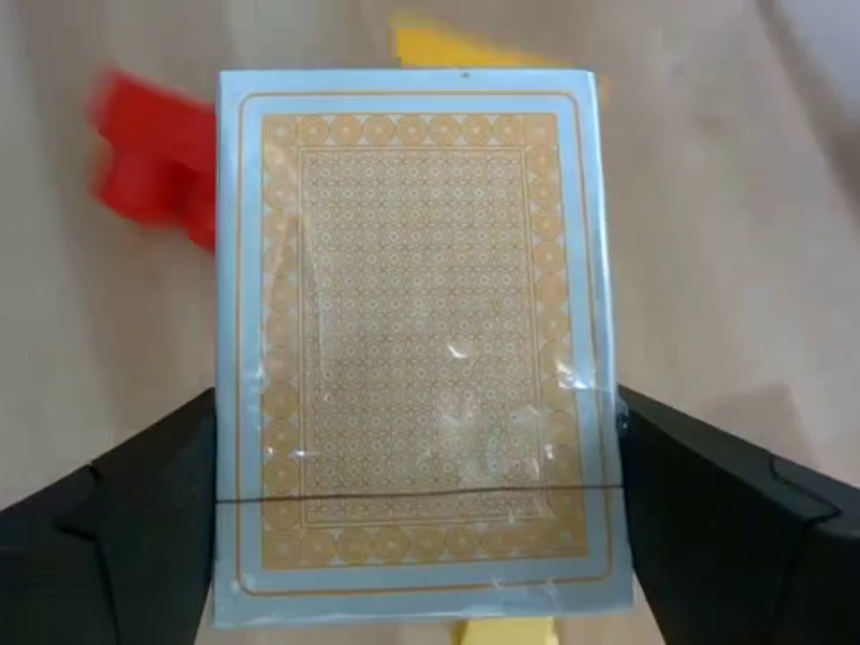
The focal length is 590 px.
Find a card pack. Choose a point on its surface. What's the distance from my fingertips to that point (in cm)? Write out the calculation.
Where the fingertips would meet: pixel (427, 419), depth ≈ 10.9 cm
Card pack: pixel (409, 323), depth ≈ 8.9 cm
Ahead = object depth - fingertip depth = 8.9 - 10.9 = -2.0 cm
Right of the fingertips ≈ -0.5 cm
Down from the fingertips ≈ -1.8 cm
Distance = √(ahead² + right² + down²) = √((-2.0)² + (-0.5)² + (-1.8)²) = 2.7 cm
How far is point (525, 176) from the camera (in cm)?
9.3
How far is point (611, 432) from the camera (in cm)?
8.8
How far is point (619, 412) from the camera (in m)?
0.091
